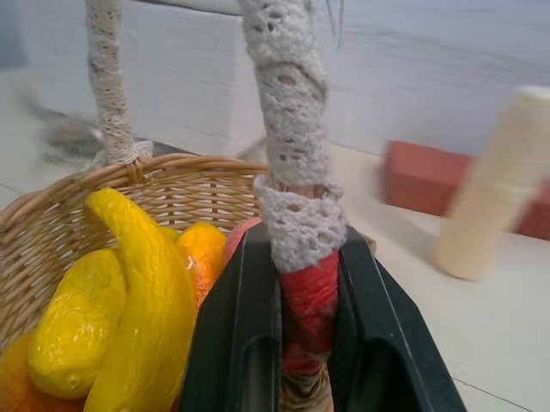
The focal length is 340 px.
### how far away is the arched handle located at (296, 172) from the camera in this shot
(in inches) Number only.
2.4

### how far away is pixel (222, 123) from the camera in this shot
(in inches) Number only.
14.4

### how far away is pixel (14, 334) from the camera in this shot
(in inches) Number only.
7.4

